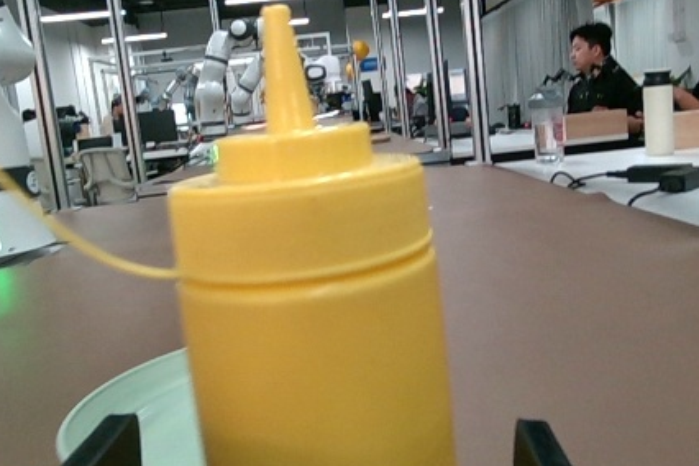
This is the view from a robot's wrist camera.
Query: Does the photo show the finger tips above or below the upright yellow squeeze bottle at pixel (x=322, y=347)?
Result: below
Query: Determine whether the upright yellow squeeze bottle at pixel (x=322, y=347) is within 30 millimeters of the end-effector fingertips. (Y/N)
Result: N
